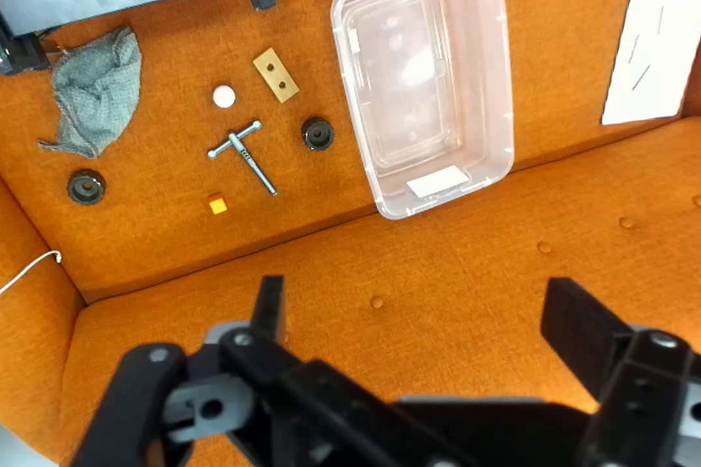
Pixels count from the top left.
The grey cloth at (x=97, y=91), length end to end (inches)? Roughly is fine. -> 8 in
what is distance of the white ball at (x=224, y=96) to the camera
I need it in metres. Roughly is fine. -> 0.80 m
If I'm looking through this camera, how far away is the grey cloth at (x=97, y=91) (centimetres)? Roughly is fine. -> 75 cm
